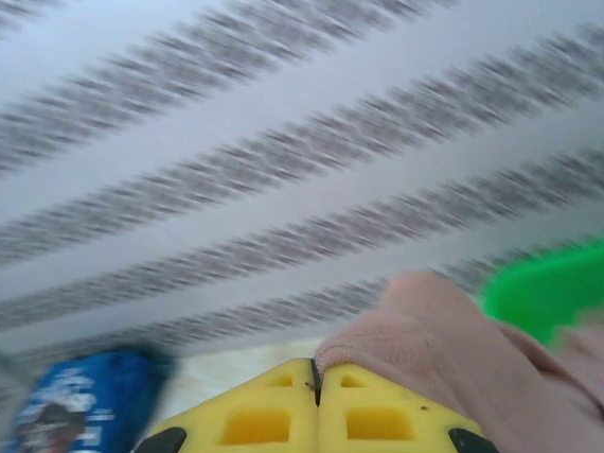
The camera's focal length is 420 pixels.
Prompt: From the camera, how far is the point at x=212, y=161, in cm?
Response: It's about 51.4 cm away.

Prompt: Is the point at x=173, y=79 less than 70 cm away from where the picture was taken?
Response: Yes

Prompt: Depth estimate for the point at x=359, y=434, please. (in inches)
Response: It's about 2.8 in away.

